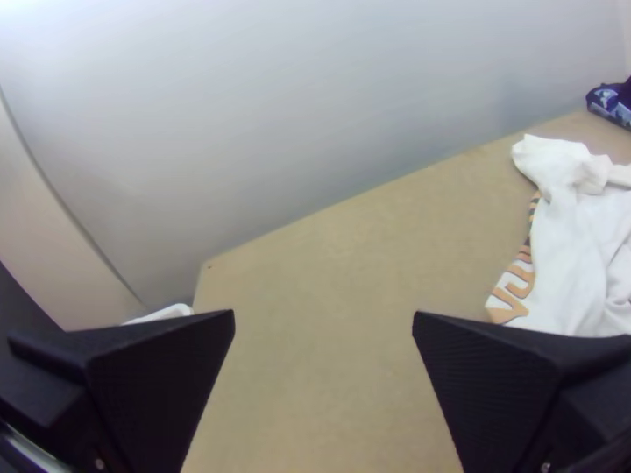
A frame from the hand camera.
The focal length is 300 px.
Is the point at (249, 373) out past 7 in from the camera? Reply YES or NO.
YES
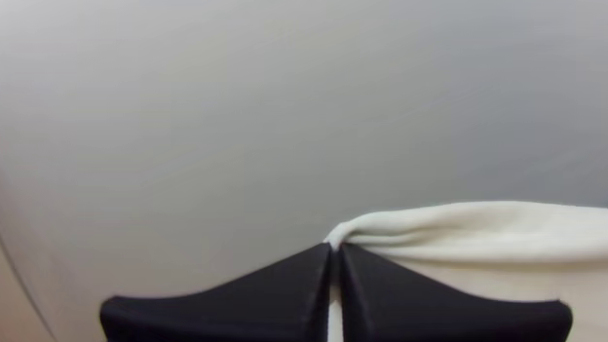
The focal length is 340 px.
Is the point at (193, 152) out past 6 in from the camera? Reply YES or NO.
YES
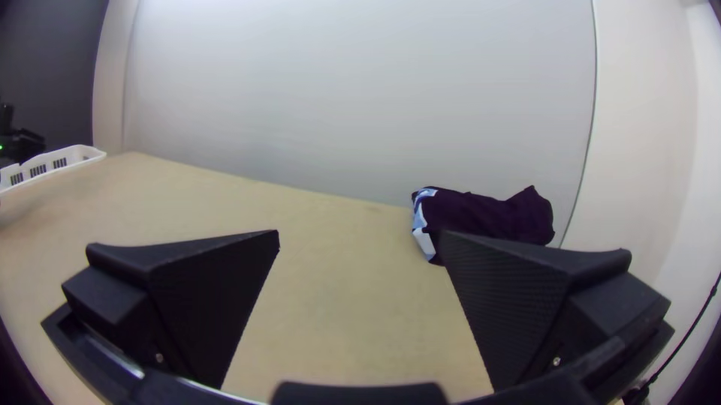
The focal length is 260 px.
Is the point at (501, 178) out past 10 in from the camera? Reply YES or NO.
YES
